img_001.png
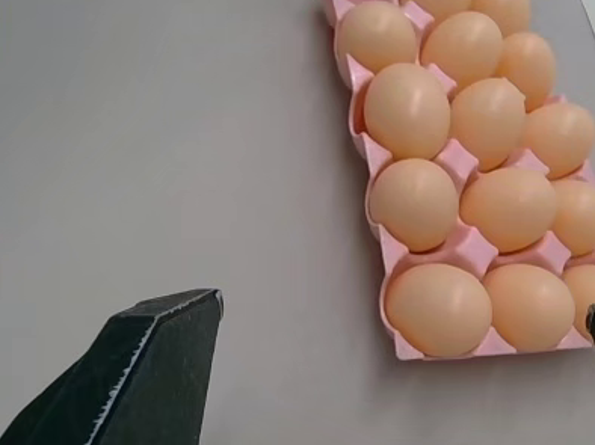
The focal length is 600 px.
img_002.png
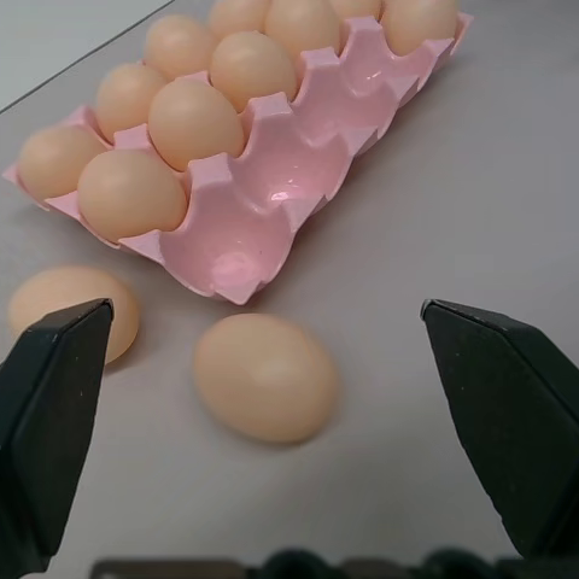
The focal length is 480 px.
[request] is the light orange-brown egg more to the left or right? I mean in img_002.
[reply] left
